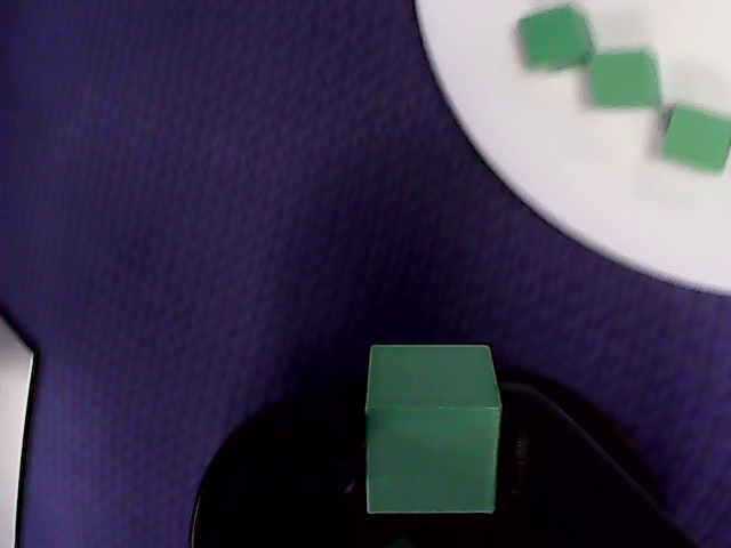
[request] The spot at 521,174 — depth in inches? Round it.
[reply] 10
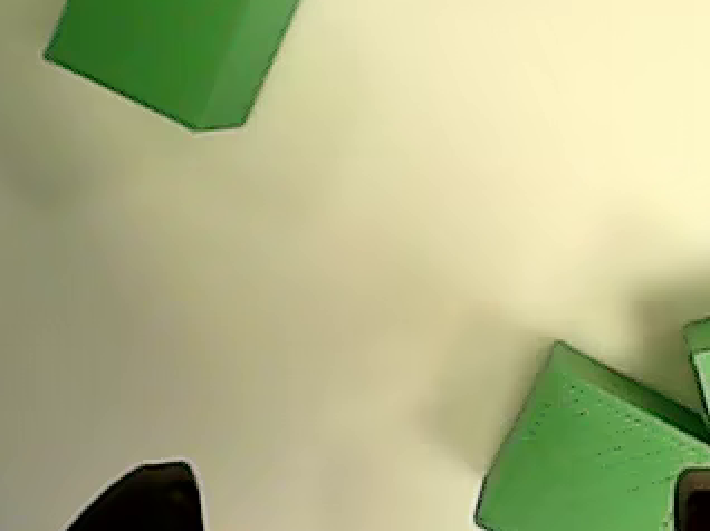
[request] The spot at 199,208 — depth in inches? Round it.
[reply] 7
